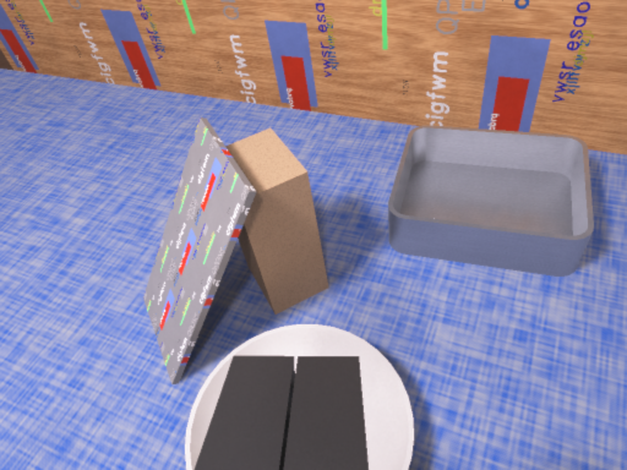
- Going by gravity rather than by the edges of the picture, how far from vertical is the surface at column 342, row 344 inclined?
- 37 deg
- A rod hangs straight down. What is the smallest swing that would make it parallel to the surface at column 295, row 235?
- 0 deg
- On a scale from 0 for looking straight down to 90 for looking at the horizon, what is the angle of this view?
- 43 deg
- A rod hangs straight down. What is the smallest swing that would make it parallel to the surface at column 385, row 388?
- 42 deg
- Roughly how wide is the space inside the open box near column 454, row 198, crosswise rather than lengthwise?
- 0.113 meters
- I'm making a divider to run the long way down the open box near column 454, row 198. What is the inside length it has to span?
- 0.139 meters
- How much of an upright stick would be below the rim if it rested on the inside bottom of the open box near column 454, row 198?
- 0.039 meters
